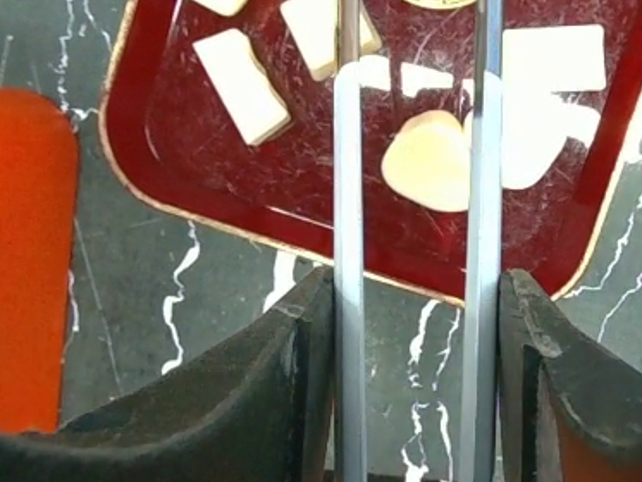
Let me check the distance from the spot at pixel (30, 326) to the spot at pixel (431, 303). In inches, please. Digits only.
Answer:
5.3
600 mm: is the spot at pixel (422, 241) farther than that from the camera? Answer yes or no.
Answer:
No
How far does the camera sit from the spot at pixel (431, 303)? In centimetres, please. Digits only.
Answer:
27.0
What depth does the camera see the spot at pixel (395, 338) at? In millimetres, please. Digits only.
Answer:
274
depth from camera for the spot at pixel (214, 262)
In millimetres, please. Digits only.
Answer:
279
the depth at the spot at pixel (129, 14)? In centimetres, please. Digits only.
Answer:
24.7
